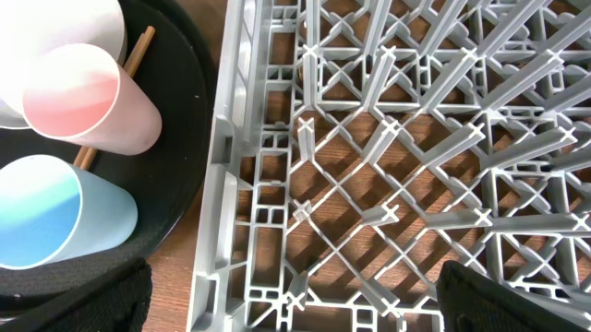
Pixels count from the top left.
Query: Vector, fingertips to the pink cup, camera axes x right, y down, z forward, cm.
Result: [-18.4, -8.7, 17.3]
